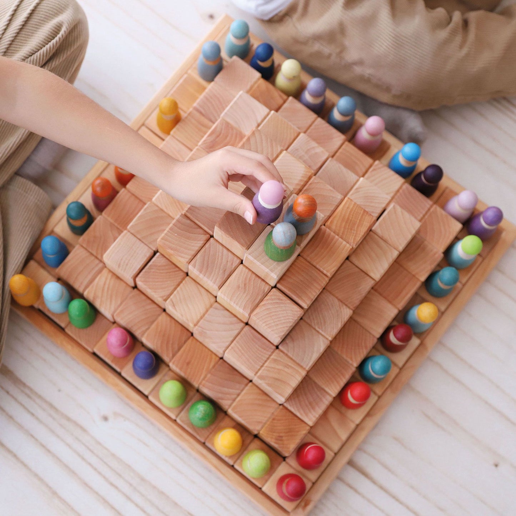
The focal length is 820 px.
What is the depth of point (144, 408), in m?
0.85
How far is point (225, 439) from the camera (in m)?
0.81
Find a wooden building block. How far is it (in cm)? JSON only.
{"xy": [265, 262], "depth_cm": 75.1}
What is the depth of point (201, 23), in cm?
98.6
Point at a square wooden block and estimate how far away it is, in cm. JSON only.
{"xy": [182, 241], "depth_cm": 78.3}
